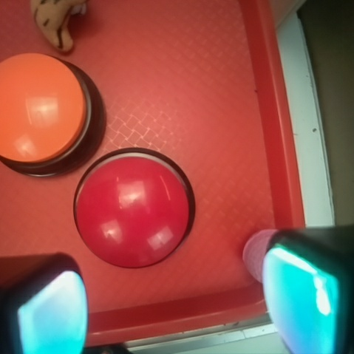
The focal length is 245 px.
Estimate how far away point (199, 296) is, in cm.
19.5
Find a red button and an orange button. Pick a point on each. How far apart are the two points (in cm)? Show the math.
Red button: at (133, 209), depth ≈ 15.4 cm
Orange button: at (29, 108), depth ≈ 15.3 cm
Gap across the image ≈ 9.4 cm
Depth gap = 15.4 - 15.3 = 0.1 cm
Distance = sqrt(gap across the image^2 + depth gap^2) = sqrt(9.4^2 + 0.1^2) = 9.4 cm
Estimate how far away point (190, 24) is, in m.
0.199
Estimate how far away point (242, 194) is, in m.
0.199
